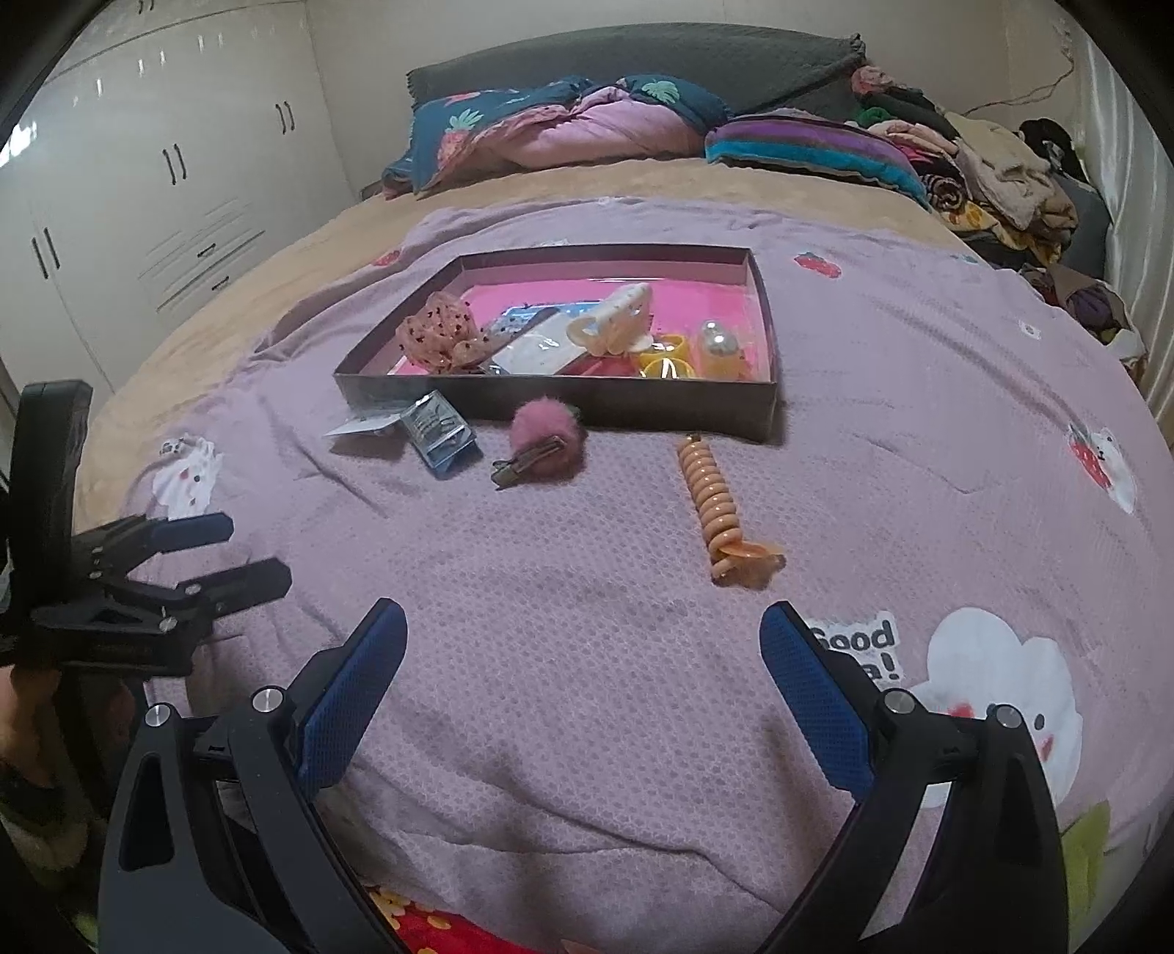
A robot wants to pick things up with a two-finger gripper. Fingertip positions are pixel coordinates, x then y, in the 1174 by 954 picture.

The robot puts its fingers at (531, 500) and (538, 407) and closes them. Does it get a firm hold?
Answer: No

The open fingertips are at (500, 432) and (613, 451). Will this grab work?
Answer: Yes

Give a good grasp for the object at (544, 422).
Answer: [[488, 459], [594, 440]]

